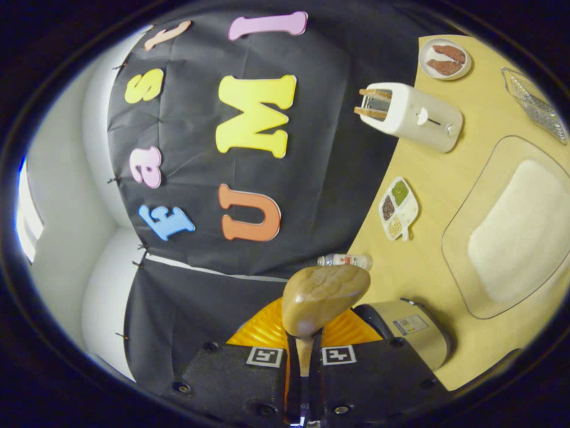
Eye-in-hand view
1. Point <388, 342> closer than 0.037 m to the lens? Write 1 for yes and 0 for no.
0
2. does point <257, 280> exceed 2 m in distance from the camera
Write 1 for yes and 0 for no.
0
3. Depth of point <199, 204> from the viewer?
Depth: 0.834 m.
4. What distance separates point <426, 166> from the camera?
Somewhere near 0.361 m.
5. How far is point <257, 280> from point <388, 342>?
approx 0.948 m
6. Can you measure point <434, 189> to point <309, 160>?
Around 0.456 m.
